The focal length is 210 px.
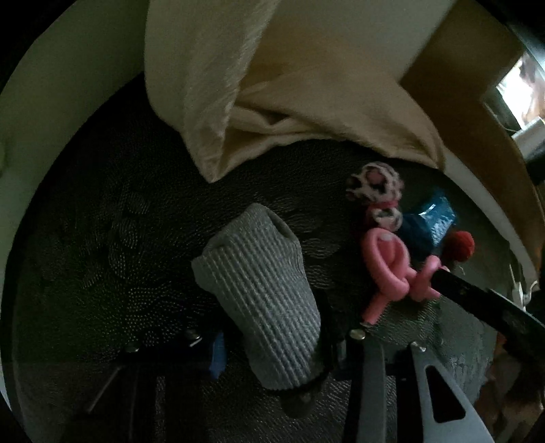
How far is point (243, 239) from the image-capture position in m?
0.097

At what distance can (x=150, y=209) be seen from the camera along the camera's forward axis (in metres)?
0.149

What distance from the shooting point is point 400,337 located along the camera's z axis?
16.0cm

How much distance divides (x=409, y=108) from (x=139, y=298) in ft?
1.146

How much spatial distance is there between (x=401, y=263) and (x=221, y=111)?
172 mm

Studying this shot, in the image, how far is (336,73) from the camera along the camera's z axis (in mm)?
157

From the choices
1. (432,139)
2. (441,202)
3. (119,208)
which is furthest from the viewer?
(432,139)

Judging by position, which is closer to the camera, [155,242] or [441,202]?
[155,242]

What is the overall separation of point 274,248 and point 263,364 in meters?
0.055

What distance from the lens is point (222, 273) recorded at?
9.2 cm

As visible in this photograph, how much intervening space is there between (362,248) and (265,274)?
10.0 centimetres

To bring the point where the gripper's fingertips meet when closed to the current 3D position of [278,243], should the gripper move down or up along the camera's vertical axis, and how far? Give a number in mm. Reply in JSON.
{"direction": "up", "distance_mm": 33}

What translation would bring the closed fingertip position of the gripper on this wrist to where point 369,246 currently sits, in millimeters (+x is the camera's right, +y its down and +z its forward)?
(74, -29, 23)

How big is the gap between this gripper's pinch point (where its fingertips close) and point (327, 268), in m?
0.057

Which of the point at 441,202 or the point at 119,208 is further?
the point at 441,202

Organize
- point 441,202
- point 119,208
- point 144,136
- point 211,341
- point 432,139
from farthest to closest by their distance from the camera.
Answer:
point 432,139, point 441,202, point 144,136, point 119,208, point 211,341

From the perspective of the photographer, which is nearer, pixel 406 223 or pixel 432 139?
pixel 406 223

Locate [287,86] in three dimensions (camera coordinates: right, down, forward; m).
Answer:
(0.011, -0.136, 0.151)

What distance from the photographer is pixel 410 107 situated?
0.187 m

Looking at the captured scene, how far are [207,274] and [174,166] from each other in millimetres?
125

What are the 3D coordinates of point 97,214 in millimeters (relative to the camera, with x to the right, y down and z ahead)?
(-157, -22, 135)

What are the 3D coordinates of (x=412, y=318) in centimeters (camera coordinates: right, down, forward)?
(14.1, 8.1, 16.9)

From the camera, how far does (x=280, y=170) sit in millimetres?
188

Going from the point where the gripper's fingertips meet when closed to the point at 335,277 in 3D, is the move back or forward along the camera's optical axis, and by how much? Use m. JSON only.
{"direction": "forward", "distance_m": 0.035}

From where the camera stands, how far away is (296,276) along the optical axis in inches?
3.85

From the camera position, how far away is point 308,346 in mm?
82

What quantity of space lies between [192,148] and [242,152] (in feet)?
0.170
